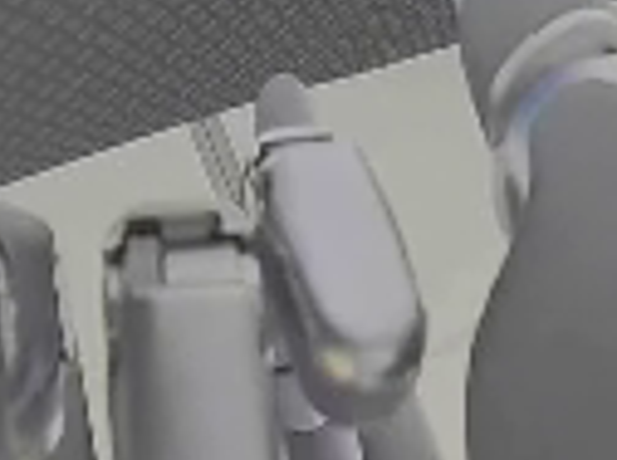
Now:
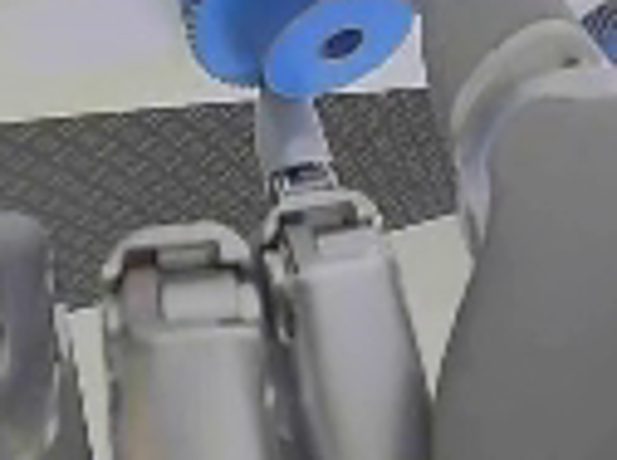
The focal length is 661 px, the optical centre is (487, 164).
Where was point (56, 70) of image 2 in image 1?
out of view
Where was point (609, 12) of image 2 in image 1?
out of view
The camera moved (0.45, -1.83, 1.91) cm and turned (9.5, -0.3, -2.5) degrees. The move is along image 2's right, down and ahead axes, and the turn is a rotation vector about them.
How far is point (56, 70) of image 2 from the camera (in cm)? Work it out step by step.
Same point in image 1: out of view, so can't triangulate
Depth by eye ≈ 13.6 cm
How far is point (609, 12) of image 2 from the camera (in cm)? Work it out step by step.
Same point in image 1: out of view, so can't triangulate
Depth by eye ≈ 26.1 cm
